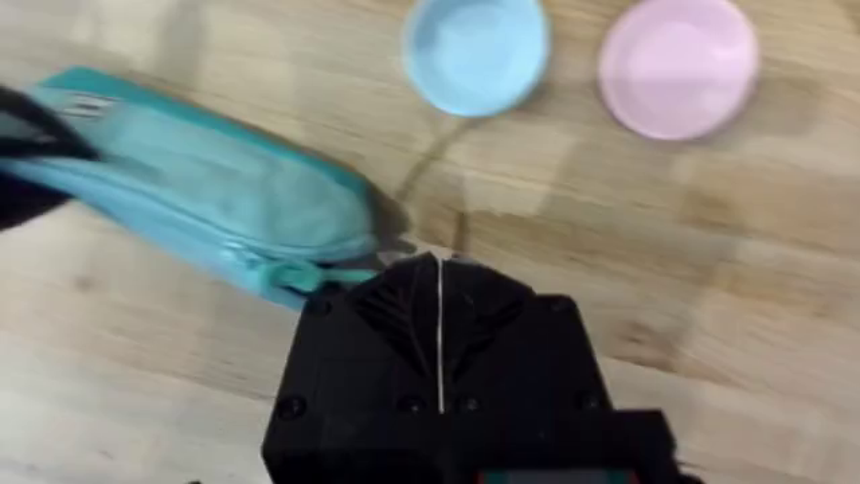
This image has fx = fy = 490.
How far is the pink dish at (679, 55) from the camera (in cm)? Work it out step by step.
Physical size ≈ 8.1 cm
Opposite edges: (599, 69), (757, 69)
Apparent size = 757 - 599 = 158 px
Depth = focal length * physical size / apparent size = 490 * 8.1 / 158 = 25.1 cm
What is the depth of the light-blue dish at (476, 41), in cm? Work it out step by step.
Physical size ≈ 8.0 cm
Opposite edges: (405, 58), (547, 58)
Apparent size = 547 - 405 = 142 px
Depth = focal length * physical size / apparent size = 490 * 8.0 / 142 = 27.6 cm
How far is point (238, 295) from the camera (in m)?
0.332
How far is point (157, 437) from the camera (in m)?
0.358
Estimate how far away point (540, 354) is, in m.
0.126
